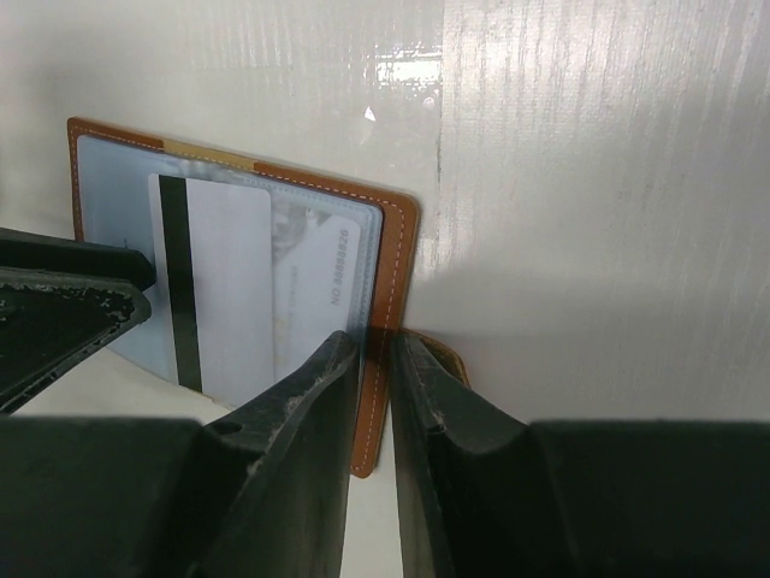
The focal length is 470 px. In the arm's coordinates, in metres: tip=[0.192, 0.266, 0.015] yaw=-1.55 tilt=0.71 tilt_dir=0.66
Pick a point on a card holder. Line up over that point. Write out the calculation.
Card holder: pixel (394, 255)
Where the gripper would land: (384, 337)
Offset right in the image ≈ 0.005 m
Offset up in the image ≈ 0.028 m
Image right, in the arm's axes = (cos(yaw), sin(yaw)) = (cos(-1.55), sin(-1.55)) = (0.021, -1.000)
Image up, in the arm's axes = (-sin(yaw), cos(yaw)) = (1.000, 0.021)
Move = offset right × image right + offset up × image up = 0.005 × (0.021, -1.000) + 0.028 × (1.000, 0.021) = (0.028, -0.004) m
New position = tip + move = (0.192, 0.266) + (0.028, -0.004) = (0.220, 0.262) m
Length of the move = √(0.028² + (-0.004)²) = 0.028 m
Lined up already (within 0.02 m)? 0.028 ≥ 0.02, so no
